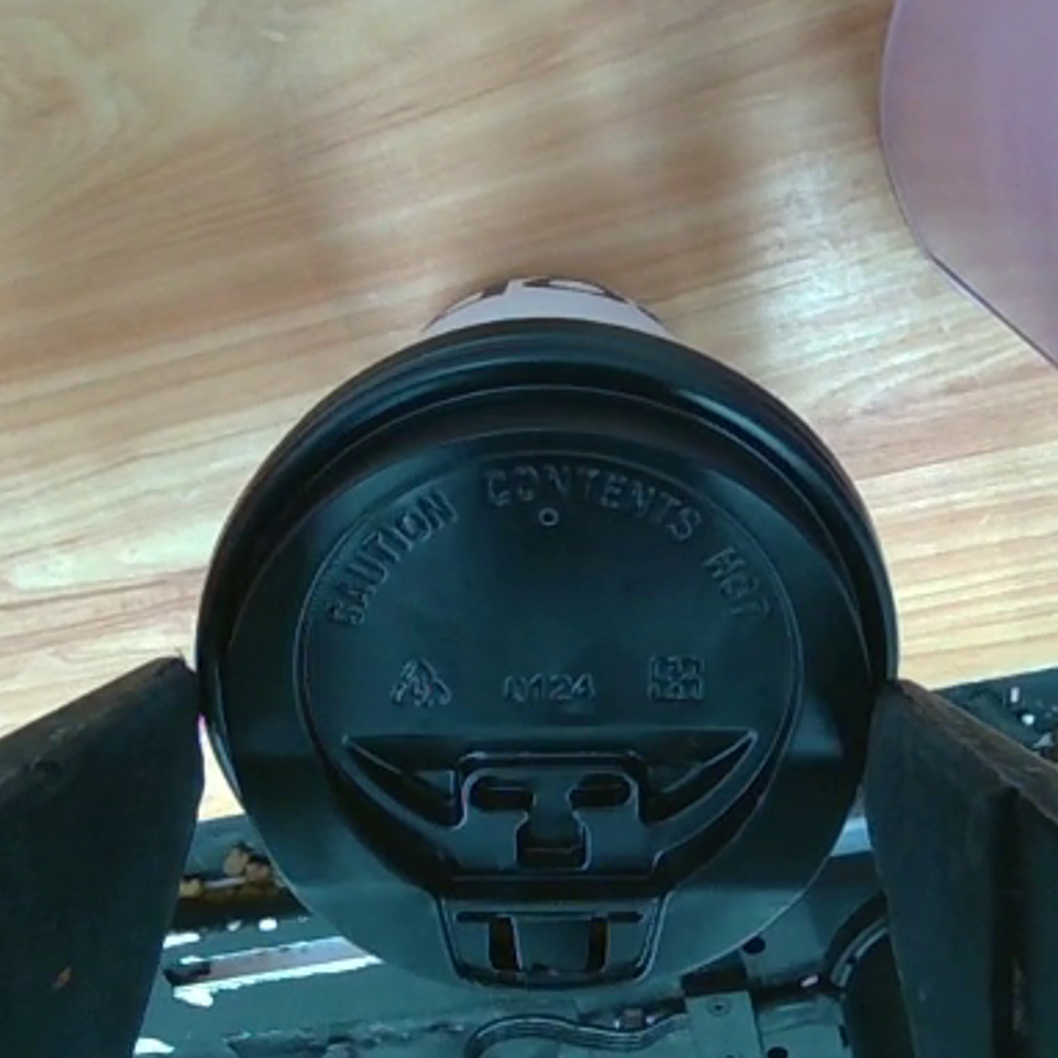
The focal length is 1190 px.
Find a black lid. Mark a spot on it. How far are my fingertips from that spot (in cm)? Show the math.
Where the fingertips would meet: pixel (529, 689), depth ~ 14.9 cm
Black lid: pixel (551, 633), depth ~ 14.0 cm
Ahead = object depth - fingertip depth = 14.0 - 14.9 = -0.9 cm
Right of the fingertips ~ 0.3 cm
Down from the fingertips ~ -0.8 cm
Distance = sqrt(ahead**2 + right**2 + down**2) = sqrt((-0.9)**2 + 0.3**2 + (-0.8)**2) = 1.2 cm
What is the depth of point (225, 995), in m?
0.329
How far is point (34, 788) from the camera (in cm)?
10.3
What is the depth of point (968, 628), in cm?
27.5
